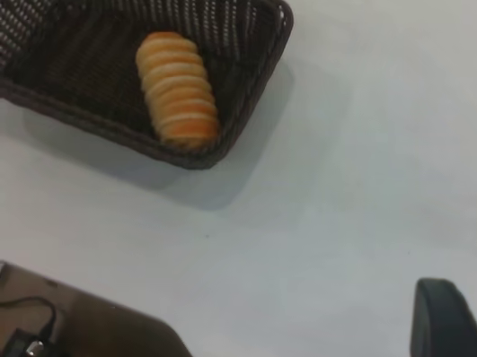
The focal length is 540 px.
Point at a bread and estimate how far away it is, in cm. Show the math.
Location: (176, 88)
Edges: (144, 100), (209, 80)
Size in pixels = sqrt((209 - 144)^2 + (100 - 80)^2) = 68 px
Physical size: about 6.3 cm
Distance = focal length * physical size / size in pixels = 540 * 6.3 / 68 = 50.0 cm
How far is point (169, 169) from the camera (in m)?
0.540
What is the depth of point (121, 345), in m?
1.231
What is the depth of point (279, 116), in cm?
57.2
